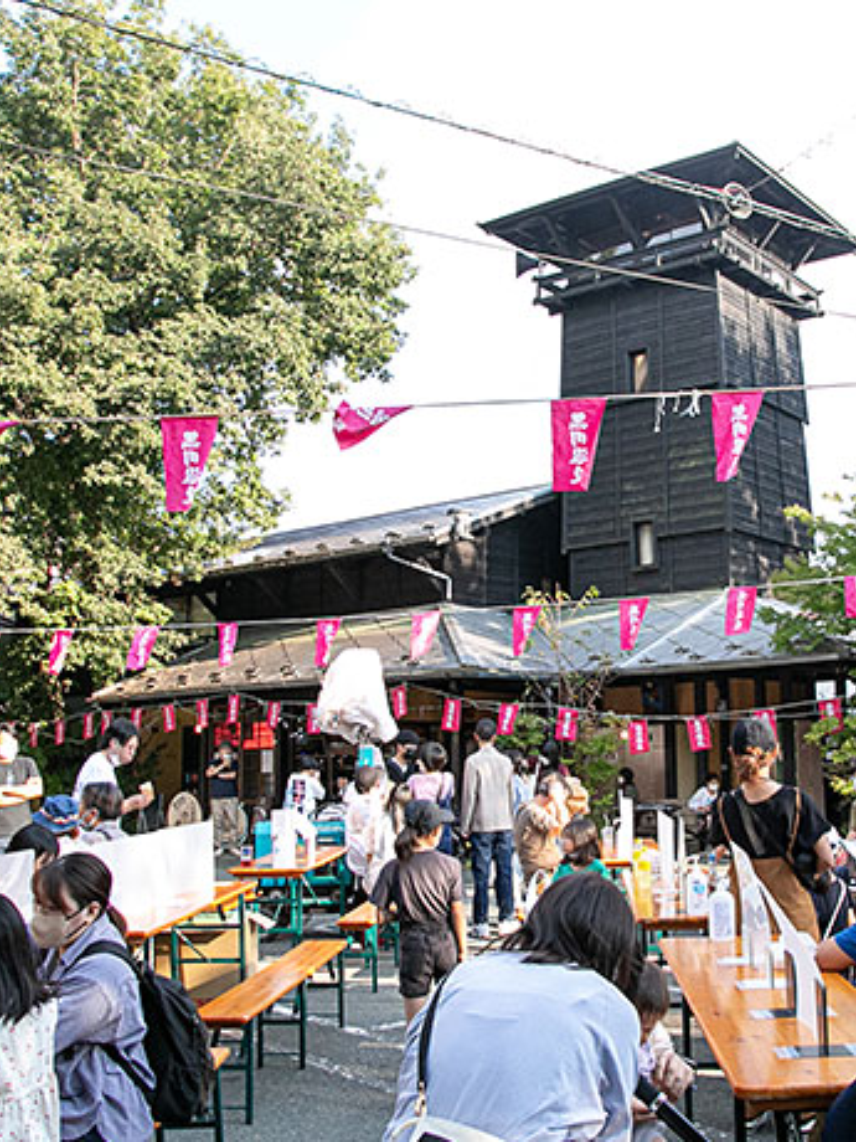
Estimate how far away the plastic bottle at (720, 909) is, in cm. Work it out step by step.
Opposite edges: (721, 880), (723, 940)
Real size ≈ 29.7 cm
Size in pixels = √((723 − 721)² + (940 − 880)²) = 60 px
Focal length ≈ 1150 px
Distance from the camera = focal length × real size ÷ size in pixels = 1150 × 29.7 ÷ 60 = 569.2 cm
